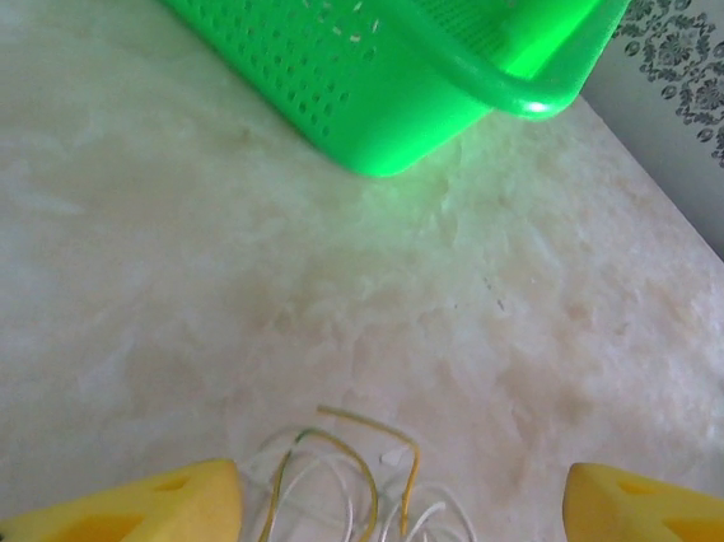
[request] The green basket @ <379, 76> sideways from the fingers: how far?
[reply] left by 0.009 m
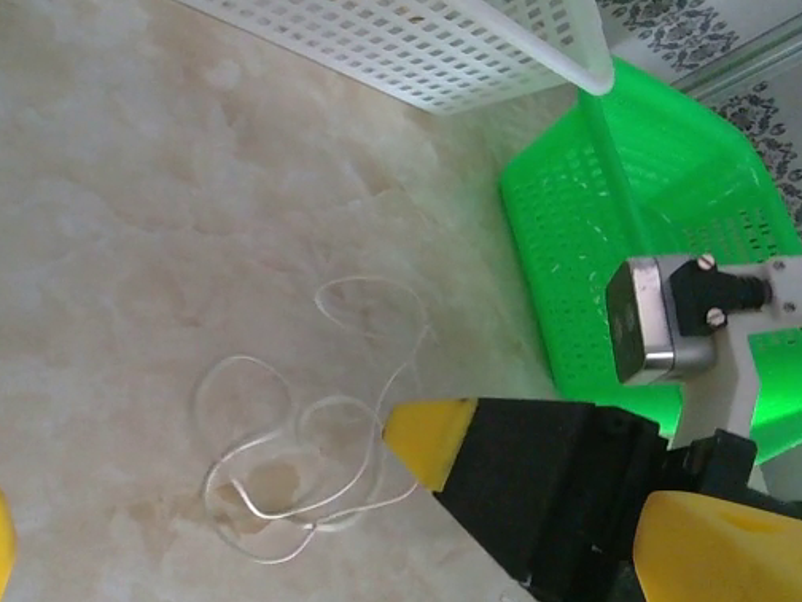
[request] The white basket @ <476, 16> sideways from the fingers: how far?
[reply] right by 0.069 m
